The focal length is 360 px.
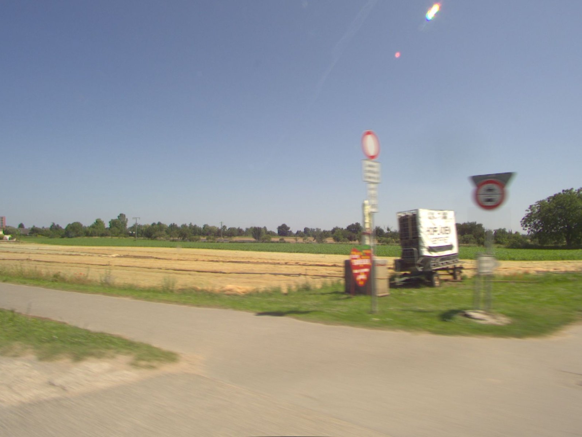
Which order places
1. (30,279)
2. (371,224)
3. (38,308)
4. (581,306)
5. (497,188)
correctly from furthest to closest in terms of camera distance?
(30,279) > (371,224) > (581,306) > (38,308) > (497,188)

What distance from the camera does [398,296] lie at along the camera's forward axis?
37.8ft

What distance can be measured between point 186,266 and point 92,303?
1910cm

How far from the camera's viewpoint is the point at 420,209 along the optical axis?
14.3 metres

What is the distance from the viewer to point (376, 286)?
439 inches

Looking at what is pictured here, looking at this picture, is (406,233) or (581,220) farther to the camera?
(581,220)

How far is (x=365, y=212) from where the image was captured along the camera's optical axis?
39.0ft

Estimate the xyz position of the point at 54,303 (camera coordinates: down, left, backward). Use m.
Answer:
(1.99, 5.77, -8.66)

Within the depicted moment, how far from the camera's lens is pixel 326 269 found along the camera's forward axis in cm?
2642

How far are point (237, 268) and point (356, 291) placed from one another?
640 inches

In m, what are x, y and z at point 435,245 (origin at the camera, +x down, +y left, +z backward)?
(1.09, -6.05, -14.91)

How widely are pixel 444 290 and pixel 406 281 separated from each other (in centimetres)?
212

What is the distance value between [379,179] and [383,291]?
5.12 metres

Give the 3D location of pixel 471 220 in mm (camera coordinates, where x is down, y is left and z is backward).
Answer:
(46, -3641, -7208)

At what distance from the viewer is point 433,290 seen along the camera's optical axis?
12778mm

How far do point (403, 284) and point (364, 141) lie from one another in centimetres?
931

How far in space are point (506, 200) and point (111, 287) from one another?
12.0 meters

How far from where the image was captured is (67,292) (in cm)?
1083

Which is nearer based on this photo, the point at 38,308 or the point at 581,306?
the point at 38,308

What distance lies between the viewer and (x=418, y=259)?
14299mm

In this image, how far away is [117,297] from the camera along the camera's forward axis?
9.77 meters

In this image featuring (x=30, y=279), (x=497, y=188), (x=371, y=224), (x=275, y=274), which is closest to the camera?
(x=497, y=188)
